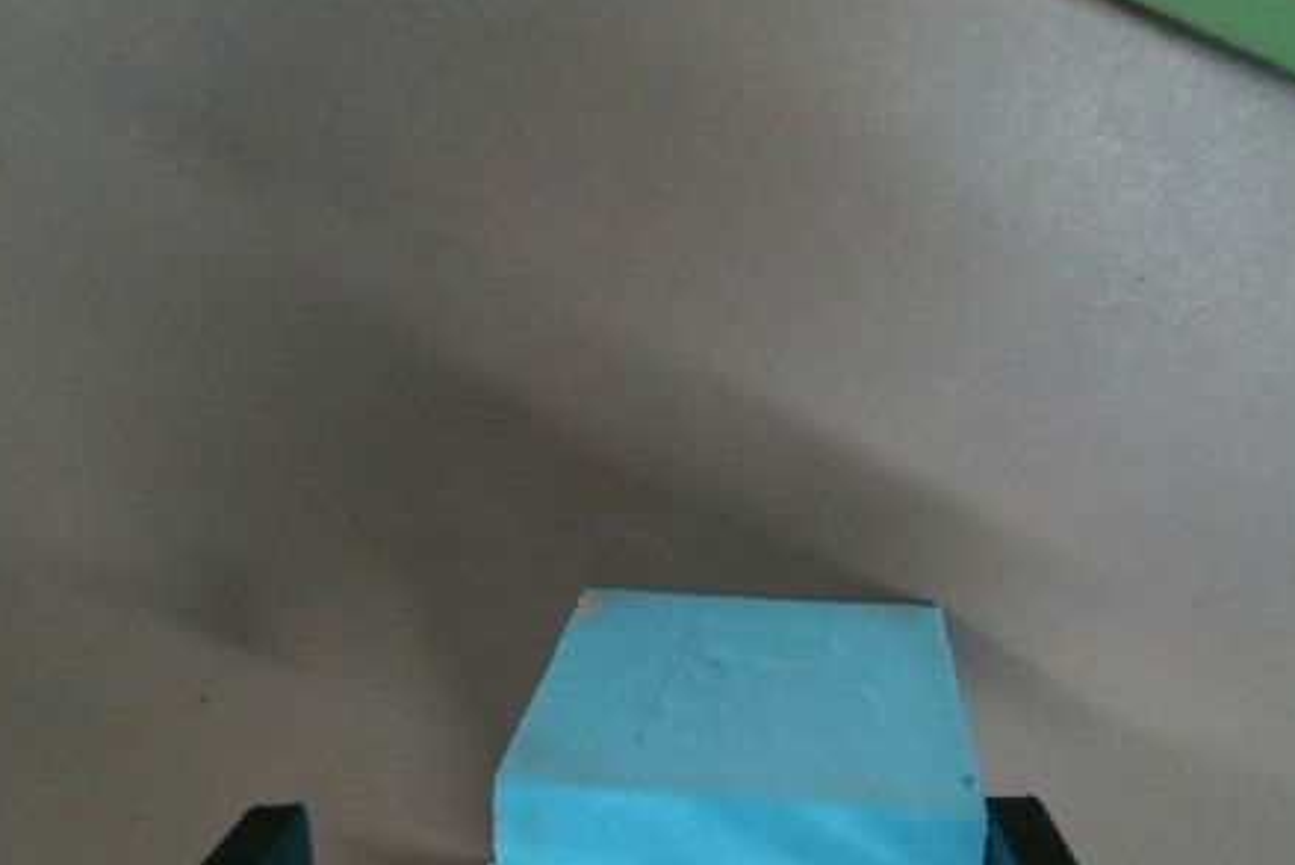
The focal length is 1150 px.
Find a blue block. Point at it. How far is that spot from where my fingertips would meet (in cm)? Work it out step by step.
Where the fingertips would meet: pixel (652, 816), depth ≈ 16.4 cm
Blue block: pixel (741, 825), depth ≈ 13.3 cm
Ahead = object depth - fingertip depth = 13.3 - 16.4 = -3.1 cm
Right of the fingertips ≈ 1.3 cm
Down from the fingertips ≈ -1.0 cm
Total distance = sqrt(ahead^2 + right^2 + down^2) = sqrt((-3.1)^2 + 1.3^2 + (-1.0)^2) = 3.5 cm
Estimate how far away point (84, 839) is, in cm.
21.7
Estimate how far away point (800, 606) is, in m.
0.189
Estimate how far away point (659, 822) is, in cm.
13.3
